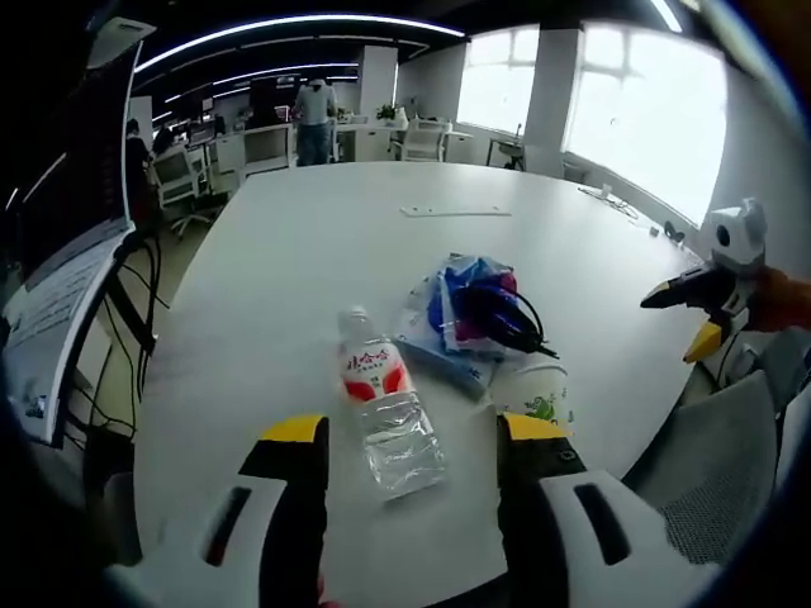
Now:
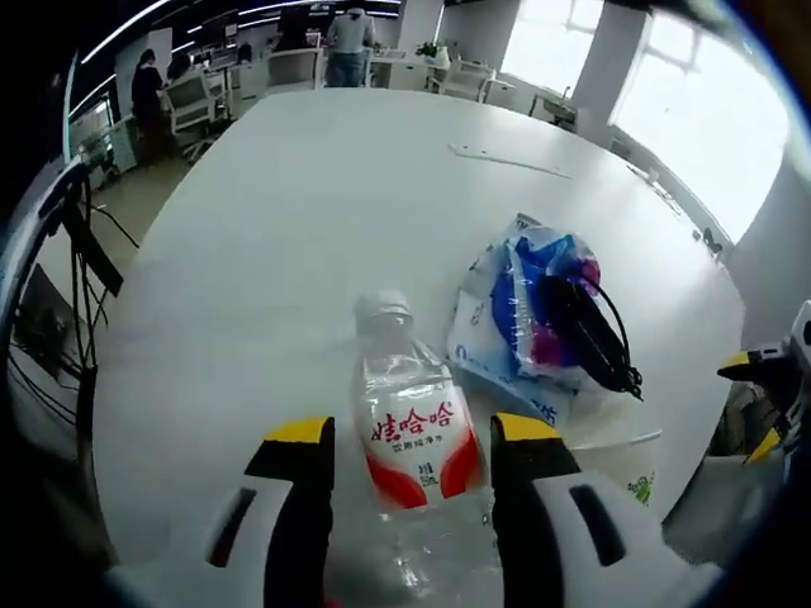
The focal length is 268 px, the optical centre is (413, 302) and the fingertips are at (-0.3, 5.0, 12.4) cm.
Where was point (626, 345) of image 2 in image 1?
[539, 323]
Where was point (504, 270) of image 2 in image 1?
[437, 291]
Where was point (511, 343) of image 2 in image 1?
[440, 333]
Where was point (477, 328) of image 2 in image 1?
[415, 327]
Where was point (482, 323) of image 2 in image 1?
[419, 324]
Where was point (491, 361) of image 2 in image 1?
[426, 345]
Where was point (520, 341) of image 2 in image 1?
[446, 330]
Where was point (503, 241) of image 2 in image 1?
[436, 273]
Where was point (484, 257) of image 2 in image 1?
[421, 285]
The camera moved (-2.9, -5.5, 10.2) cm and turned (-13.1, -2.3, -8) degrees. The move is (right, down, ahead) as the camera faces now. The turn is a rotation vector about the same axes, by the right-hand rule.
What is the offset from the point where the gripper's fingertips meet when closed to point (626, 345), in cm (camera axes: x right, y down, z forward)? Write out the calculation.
Same point in image 1: (539, 323)
Lens distortion: too large to triangulate
Depth ~ 17.5 cm
Right of the camera ~ 18.4 cm
Down from the camera ~ 3.7 cm
From the fingertips = (right, down, depth) - fingertips = (18.4, 3.7, 17.5) - (-0.3, 5.0, 12.4) = (18.7, -1.3, 5.1) cm
Would closing now pinch that exact spot? no
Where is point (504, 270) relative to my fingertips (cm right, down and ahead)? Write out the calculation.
Same point in image 1: (437, 291)
Lens distortion: too large to triangulate
Depth ~ 21.8 cm
Right of the camera ~ 7.8 cm
Down from the camera ~ -2.7 cm
From the fingertips = (right, down, depth) - fingertips = (7.8, -2.7, 21.8) - (-0.3, 5.0, 12.4) = (8.1, -7.7, 9.4) cm
Would closing now pinch that exact spot? no
